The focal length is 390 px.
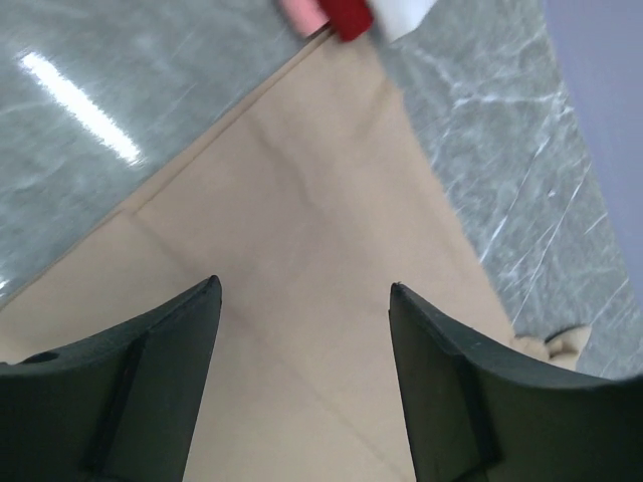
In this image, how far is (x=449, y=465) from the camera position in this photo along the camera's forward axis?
8.0 centimetres

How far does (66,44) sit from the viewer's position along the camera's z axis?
8.10 inches

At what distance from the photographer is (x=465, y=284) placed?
0.407 m

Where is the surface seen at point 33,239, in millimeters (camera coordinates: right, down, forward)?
(-156, -2, 211)

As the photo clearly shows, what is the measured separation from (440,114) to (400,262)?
0.137 m

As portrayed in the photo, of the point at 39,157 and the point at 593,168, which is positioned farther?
the point at 593,168

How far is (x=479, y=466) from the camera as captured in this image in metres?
0.070

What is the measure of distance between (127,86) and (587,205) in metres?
0.546

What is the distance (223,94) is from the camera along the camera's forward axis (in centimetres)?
25.1

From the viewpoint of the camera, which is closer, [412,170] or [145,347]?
[145,347]

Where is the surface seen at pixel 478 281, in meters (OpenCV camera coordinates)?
(0.169, 0.041, 0.418)

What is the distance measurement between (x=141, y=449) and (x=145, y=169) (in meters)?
0.186

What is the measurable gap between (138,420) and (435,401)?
0.217 ft

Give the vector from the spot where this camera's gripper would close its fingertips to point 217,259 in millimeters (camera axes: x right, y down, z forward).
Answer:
(-64, -7, 117)

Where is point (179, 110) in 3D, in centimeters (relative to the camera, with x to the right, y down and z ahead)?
(-8.6, -8.1, 23.9)

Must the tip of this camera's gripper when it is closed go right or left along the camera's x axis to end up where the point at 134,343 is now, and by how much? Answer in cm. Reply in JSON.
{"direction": "left", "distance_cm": 3.5}

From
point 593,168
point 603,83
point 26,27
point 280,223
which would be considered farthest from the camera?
point 593,168

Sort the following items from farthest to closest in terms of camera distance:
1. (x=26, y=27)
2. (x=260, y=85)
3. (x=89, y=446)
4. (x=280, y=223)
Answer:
(x=280, y=223) > (x=260, y=85) > (x=26, y=27) > (x=89, y=446)

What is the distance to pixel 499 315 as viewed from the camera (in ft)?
1.472

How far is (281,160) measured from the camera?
279mm

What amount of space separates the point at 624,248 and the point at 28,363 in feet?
2.364

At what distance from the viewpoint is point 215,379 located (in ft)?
0.915

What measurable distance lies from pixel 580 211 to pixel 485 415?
54.6cm

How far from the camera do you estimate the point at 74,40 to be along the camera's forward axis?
207 mm

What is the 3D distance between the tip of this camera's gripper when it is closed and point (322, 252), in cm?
16.0

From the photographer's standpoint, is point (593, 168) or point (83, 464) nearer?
point (83, 464)

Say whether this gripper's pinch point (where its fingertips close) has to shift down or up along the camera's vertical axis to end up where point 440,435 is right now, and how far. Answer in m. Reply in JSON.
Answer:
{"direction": "down", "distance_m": 0.024}
